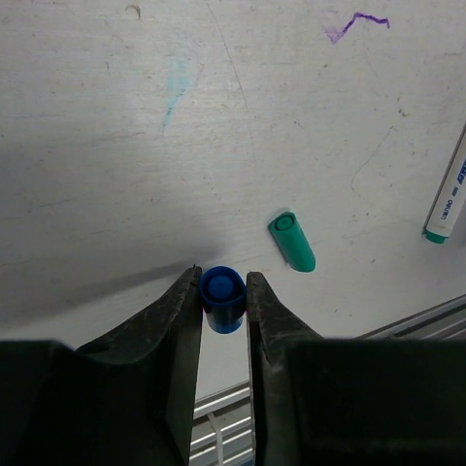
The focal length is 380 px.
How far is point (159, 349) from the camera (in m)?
0.073
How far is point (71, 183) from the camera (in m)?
0.118
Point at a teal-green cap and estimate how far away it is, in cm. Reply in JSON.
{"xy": [286, 230], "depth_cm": 16.2}
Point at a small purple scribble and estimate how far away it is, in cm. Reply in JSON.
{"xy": [334, 33], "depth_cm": 13.1}
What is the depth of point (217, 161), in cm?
13.8
